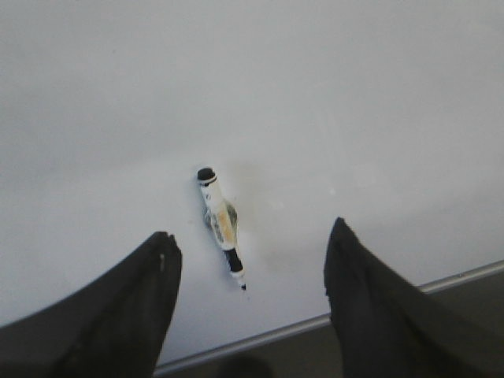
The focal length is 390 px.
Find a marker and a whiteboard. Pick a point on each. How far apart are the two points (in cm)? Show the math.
Marker: at (221, 216), depth ≈ 33.1 cm
Whiteboard: at (357, 110), depth ≈ 33.6 cm
Offset across the image ≈ 14.9 cm
Depth offset = 33.6 − 33.1 = 0.5 cm
Distance = √(offset across the image² + depth offset²) = √(14.9² + 0.5²) = 14.9 cm
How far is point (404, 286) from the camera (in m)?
0.085
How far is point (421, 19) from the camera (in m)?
0.309
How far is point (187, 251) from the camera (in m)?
0.372
